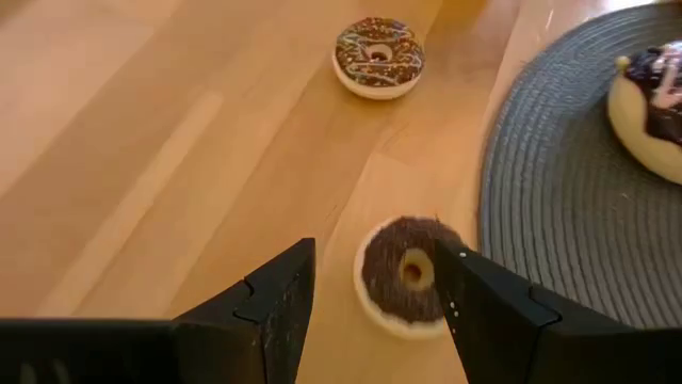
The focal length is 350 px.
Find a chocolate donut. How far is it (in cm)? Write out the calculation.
Position in the image: (377, 58)
Edges: (333, 58), (423, 58)
Size in the image = 423 - 333 = 90 px
Real size ≈ 5.0 cm
Depth = focal length · real size / size in the image = 350 · 5.0 / 90 = 19.4 cm
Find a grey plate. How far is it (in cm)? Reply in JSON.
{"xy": [581, 212], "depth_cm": 17.5}
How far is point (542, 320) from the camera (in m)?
0.062
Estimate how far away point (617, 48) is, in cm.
22.6
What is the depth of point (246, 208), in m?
0.163
